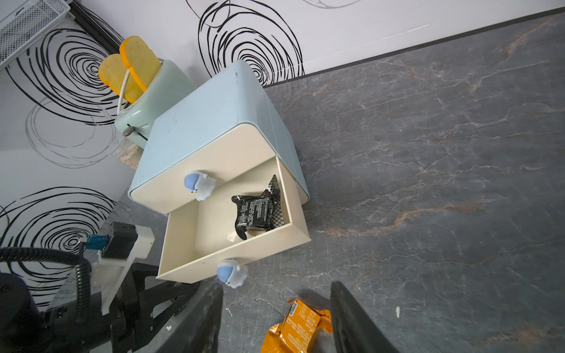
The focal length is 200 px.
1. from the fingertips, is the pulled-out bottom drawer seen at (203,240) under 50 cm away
yes
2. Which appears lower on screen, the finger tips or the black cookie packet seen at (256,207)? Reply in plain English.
In the frame, the finger tips appear lower than the black cookie packet seen at (256,207).
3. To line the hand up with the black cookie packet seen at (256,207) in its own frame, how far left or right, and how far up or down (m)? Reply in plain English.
The alignment correction needed for the black cookie packet seen at (256,207) in the end effector's frame is 0.026 m to the left and 0.051 m down.
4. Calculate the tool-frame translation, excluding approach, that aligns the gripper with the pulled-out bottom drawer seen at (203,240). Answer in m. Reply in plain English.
The in-plane displacement from the gripper axis to the pulled-out bottom drawer seen at (203,240) amounts to 0.104 m to the left and 0.111 m down.
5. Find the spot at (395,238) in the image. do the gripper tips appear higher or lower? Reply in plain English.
In the image, the gripper tips appear lower than the spot at (395,238).
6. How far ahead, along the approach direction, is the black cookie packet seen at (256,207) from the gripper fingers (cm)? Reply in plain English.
To be level with the black cookie packet seen at (256,207), the gripper must still advance 13.4 cm.
